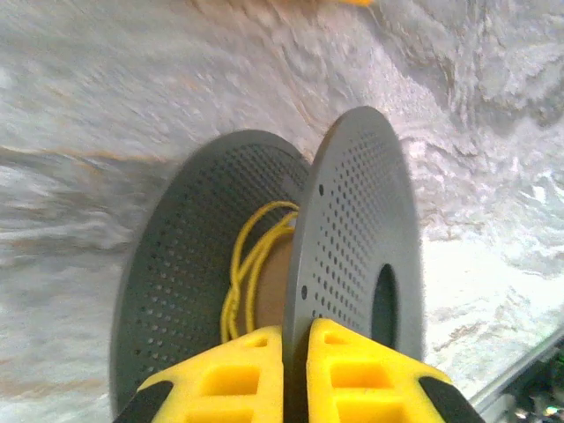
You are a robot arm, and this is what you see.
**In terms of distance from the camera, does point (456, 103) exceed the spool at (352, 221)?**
Yes.

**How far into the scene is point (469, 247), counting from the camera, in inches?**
Roughly 14.6in.

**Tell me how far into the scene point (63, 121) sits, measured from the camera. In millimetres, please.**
Roughly 185mm.

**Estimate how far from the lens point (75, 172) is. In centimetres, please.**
Around 18.9cm.

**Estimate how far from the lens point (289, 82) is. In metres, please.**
About 0.252m from the camera.

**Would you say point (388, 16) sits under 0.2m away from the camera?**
No.

